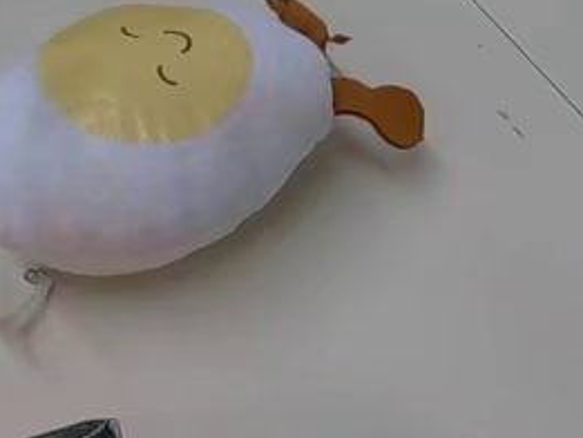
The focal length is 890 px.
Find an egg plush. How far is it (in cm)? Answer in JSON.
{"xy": [139, 130], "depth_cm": 19.4}
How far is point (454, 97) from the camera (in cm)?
26.5
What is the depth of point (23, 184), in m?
0.191
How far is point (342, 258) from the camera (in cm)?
23.6
